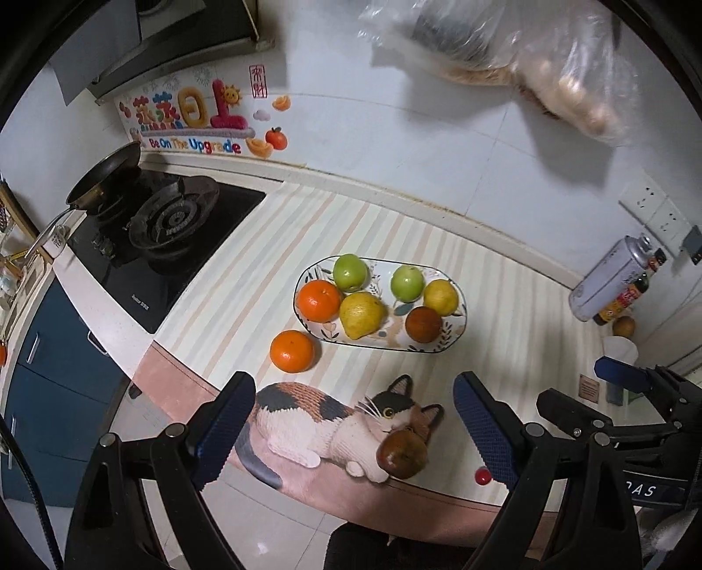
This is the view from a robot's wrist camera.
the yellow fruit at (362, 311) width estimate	6.2 centimetres
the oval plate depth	39.8 centimetres
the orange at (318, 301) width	6.1 centimetres
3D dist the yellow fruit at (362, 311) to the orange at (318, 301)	6.3 centimetres
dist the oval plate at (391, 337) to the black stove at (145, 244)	53.3 centimetres
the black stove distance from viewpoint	44.3 centimetres
